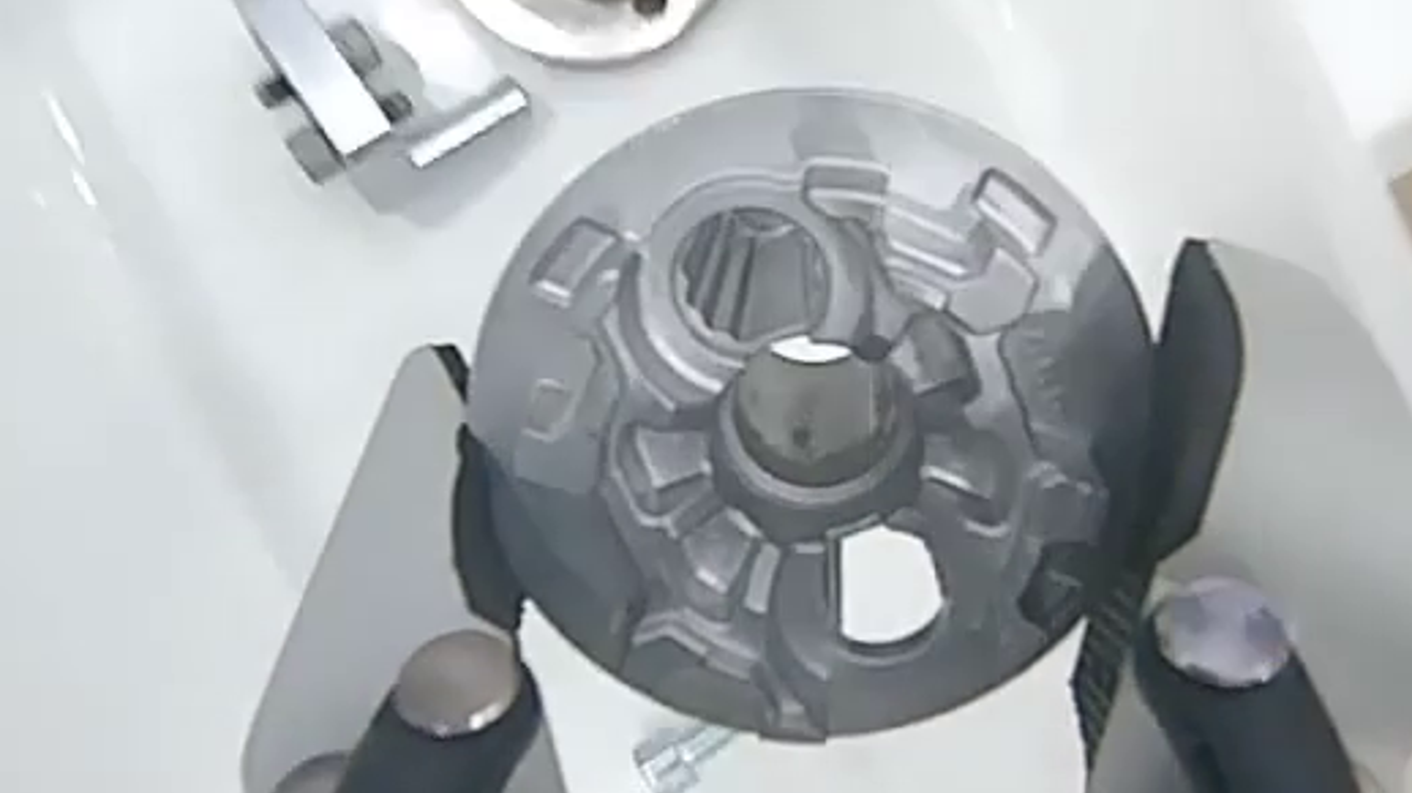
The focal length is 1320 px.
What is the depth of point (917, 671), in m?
0.115
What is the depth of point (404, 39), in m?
0.244
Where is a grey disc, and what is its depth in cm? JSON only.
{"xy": [810, 521], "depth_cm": 11.2}
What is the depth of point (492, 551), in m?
0.110
